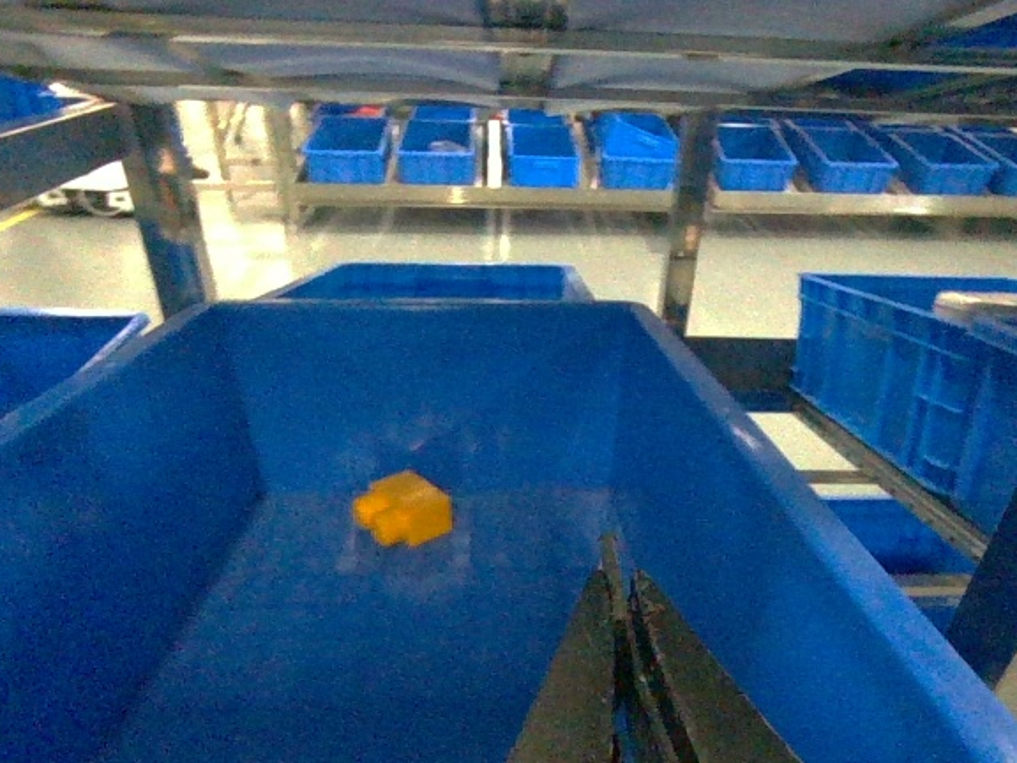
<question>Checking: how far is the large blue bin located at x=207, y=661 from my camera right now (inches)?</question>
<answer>I'd estimate 17.3 in.</answer>
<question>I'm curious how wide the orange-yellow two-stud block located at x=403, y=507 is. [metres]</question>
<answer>Probably around 0.070 m.</answer>
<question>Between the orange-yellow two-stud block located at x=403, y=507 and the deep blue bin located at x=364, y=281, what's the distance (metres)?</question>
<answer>roughly 0.511 m</answer>
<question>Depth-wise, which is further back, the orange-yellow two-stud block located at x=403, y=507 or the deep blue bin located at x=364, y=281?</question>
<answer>I'd go with the deep blue bin.</answer>
